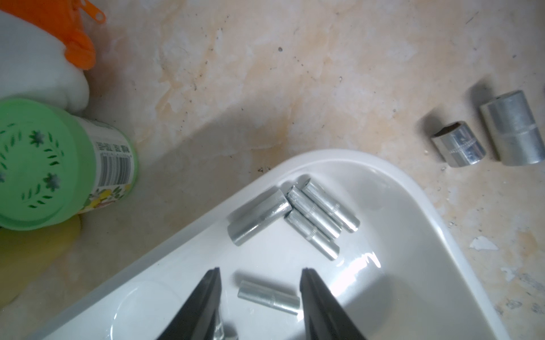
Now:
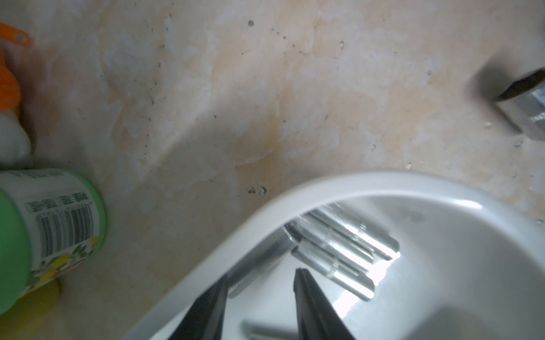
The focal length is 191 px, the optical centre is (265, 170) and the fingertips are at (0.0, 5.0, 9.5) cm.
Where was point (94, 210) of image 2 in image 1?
[132, 162]
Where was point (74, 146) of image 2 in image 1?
[122, 109]
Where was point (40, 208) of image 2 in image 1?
[103, 148]
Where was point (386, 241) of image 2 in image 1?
[352, 219]
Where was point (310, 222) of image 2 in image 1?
[301, 197]
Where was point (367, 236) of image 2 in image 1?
[339, 213]
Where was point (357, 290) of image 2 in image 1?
[326, 252]
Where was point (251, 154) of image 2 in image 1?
[265, 142]
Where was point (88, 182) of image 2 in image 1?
[128, 140]
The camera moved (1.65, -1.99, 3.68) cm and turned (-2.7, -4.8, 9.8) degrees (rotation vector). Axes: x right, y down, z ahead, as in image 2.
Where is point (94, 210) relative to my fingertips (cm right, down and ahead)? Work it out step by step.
Same point in image 1: (132, 162)
Lens distortion: small
With the camera's turn undone = (132, 162) rotated by (2.7, 4.8, -9.8) degrees = (154, 174)
Shift in x = 154 − 94 = 60 px
Pixels from centre = 154 − 265 = -111 px
Depth = (focal length × move right − pixels from centre × move ahead) / shift = (191 × 1.65 − (-111) × 3.68) / 60 = (315.15 − (-408.48)) / 60 = 723.63 / 60 = 12.1 cm
Right of the camera = (x − centre x) × depth / focal length = (94 − 265) × 12.1 / 191 = -10.8 cm
Down from the camera = (y − centre y) × depth / focal length = (210 − 170) × 12.1 / 191 = 2.5 cm
Offset = (right, down, depth) − fingertips = (-10.8, 2.5, 12.1) − (0.0, 5.0, 9.5) = (-10.8, -2.5, 2.6) cm
Is that point where the fingertips would close? no
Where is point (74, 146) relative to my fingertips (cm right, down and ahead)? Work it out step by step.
Same point in image 1: (122, 109)
Lens distortion: small
With the camera's turn undone = (122, 109) rotated by (2.7, 4.8, -9.8) degrees = (135, 126)
Shift in x = 135 − 74 = 61 px
Pixels from centre = 135 − 265 = -130 px
Depth = (focal length × move right − pixels from centre × move ahead) / shift = (191 × 1.65 − (-130) × 3.68) / 61 = (315.15 − (-478.4)) / 61 = 793.55 / 61 = 13.0 cm
Right of the camera = (x − centre x) × depth / focal length = (74 − 265) × 13.0 / 191 = -13.0 cm
Down from the camera = (y − centre y) × depth / focal length = (146 − 170) × 13.0 / 191 = -1.6 cm
Offset = (right, down, depth) − fingertips = (-13.0, -1.6, 13.0) − (0.0, 5.0, 9.5) = (-13.0, -6.6, 3.5) cm
Is that point where the fingertips would close? no
